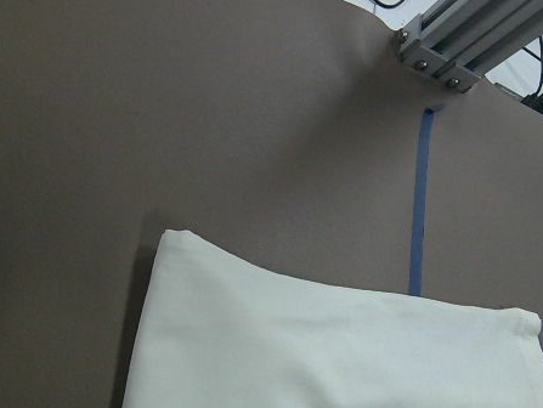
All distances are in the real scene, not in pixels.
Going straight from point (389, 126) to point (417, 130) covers three centimetres.
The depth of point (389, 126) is forty-one centimetres.
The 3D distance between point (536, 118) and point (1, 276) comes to forty-five centimetres.
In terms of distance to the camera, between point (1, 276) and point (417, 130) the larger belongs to point (417, 130).
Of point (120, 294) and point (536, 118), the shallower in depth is point (120, 294).
